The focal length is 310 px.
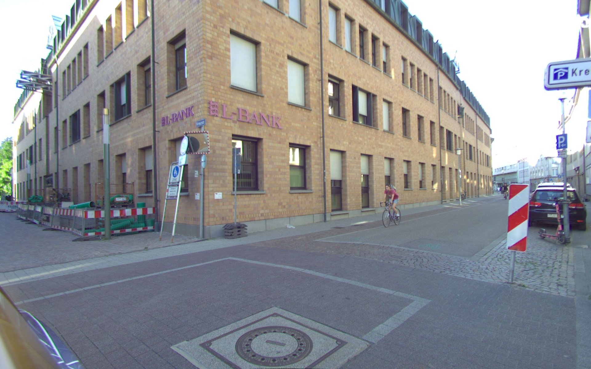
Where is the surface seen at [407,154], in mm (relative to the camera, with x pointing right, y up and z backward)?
(8560, 2093, -22495)

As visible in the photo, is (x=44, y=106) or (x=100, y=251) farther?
(x=44, y=106)

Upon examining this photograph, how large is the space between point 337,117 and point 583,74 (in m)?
12.0

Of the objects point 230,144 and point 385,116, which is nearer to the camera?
point 230,144

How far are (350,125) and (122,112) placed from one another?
12.2 meters

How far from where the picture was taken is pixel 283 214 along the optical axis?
12713 millimetres

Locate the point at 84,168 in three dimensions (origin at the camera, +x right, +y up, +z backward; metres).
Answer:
(-13.51, 0.94, -20.11)

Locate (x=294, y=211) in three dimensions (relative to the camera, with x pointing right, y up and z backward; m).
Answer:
(0.16, -1.16, -13.25)

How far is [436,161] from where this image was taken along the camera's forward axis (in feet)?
90.2

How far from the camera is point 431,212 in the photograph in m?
19.9

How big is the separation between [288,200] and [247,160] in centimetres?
244

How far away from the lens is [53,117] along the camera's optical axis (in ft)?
87.2

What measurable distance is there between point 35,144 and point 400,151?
35.6 m

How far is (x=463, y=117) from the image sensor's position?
39114mm

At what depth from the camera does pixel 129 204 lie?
12.5 metres

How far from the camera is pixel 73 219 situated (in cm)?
1323

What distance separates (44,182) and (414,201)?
34.0m

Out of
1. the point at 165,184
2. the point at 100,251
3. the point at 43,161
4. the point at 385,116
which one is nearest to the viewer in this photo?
the point at 100,251

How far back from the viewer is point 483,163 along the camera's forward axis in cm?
5208

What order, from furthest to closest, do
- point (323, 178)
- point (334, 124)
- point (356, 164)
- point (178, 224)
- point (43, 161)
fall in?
point (43, 161), point (356, 164), point (334, 124), point (323, 178), point (178, 224)

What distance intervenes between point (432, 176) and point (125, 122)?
923 inches

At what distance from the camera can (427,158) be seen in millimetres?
25493
